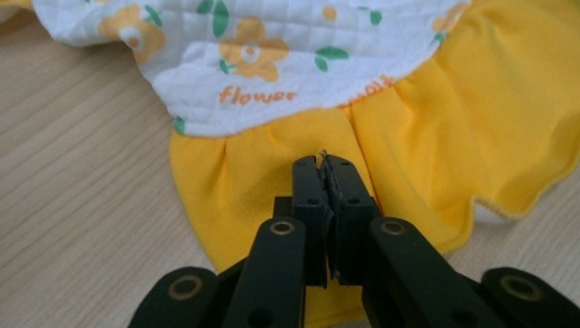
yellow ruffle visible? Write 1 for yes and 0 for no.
1

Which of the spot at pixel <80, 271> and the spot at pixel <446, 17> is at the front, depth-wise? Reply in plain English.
Depth-wise, of the spot at pixel <80, 271> and the spot at pixel <446, 17>, the nearer is the spot at pixel <80, 271>.

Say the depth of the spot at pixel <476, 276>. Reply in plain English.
The camera is separated from the spot at pixel <476, 276> by 0.095m.

